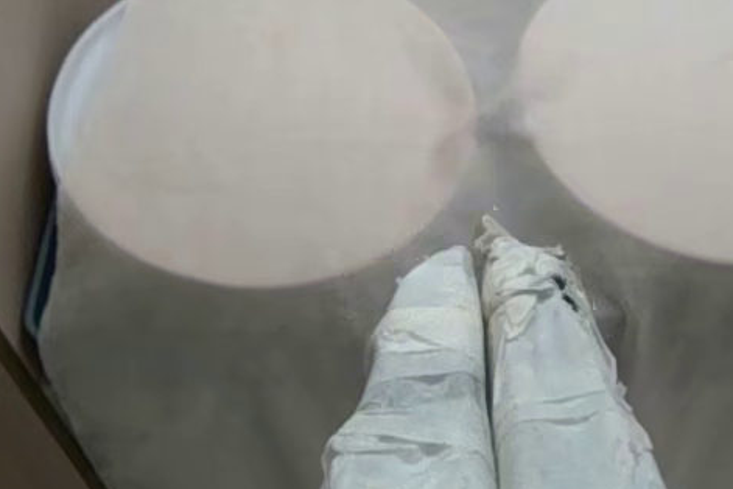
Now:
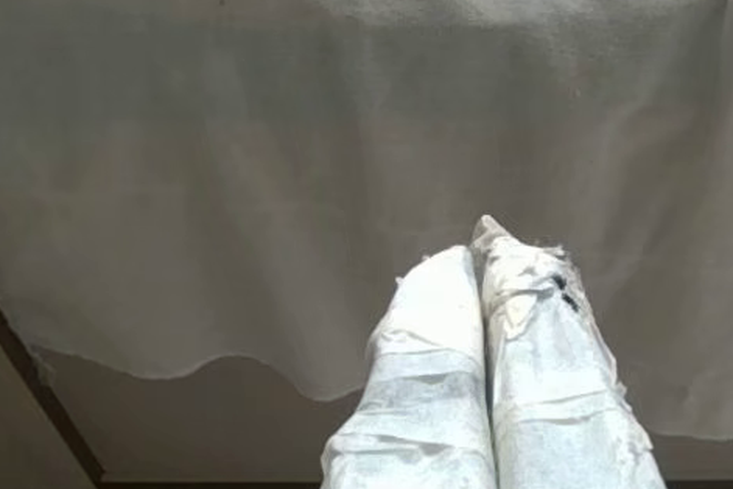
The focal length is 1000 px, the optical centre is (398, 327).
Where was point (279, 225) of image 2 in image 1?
[316, 444]
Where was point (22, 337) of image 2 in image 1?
out of view
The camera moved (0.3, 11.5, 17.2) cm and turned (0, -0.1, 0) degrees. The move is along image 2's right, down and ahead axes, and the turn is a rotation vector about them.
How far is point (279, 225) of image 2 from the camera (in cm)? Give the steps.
Same point in image 1: (316, 444)
Lens distortion: small
With the camera's turn undone = (316, 444) rotated by (0, 0.1, 0) degrees = (318, 444)
Parallax in y = 444 - 225 = 219 px
Pixels from centre = 444 - 327 = 117 px
Depth = (focal length * move down - pixels from centre * move ahead) / parallax = (1000 * 11.5 - 117 * 17.2) / 219 = (11500 - 2012.4) / 219 = 9487.6 / 219 = 43.3 cm
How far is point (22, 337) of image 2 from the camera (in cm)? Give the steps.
Same point in image 1: out of view, so can't triangulate
Depth by eye: about 51.4 cm
